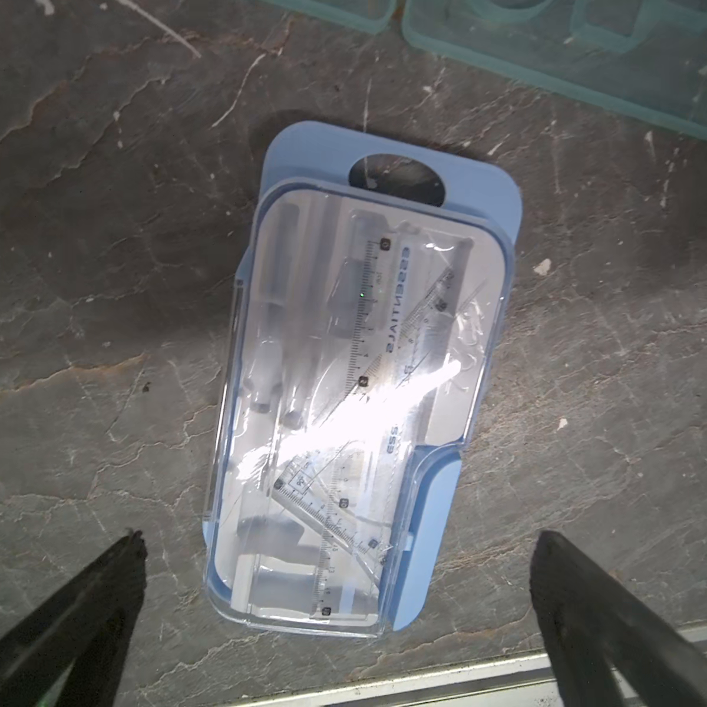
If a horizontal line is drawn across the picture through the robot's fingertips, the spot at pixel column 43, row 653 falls below it.
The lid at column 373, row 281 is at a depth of 15.3 centimeters.
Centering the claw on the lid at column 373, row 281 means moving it 1.4 centimeters to the right and 3.8 centimeters up.
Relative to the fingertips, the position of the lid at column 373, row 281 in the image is higher.
